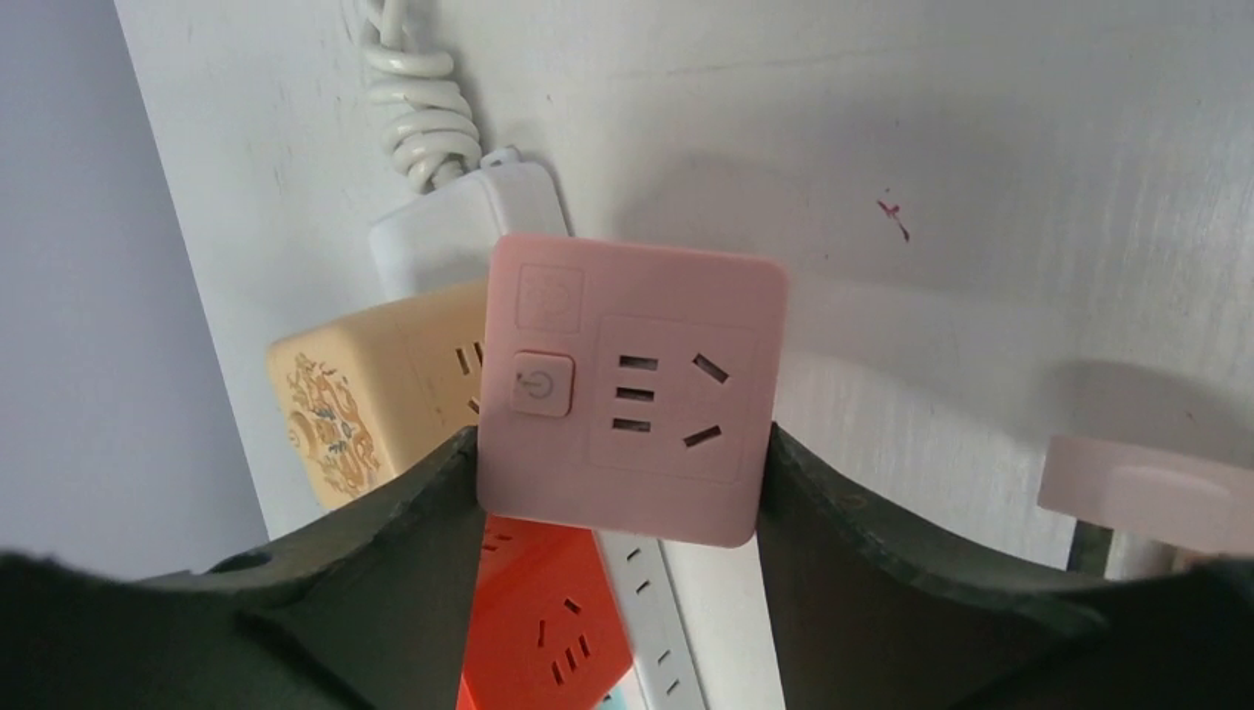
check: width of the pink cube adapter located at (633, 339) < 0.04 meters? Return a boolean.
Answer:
False
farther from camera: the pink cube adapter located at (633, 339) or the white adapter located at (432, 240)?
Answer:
The white adapter
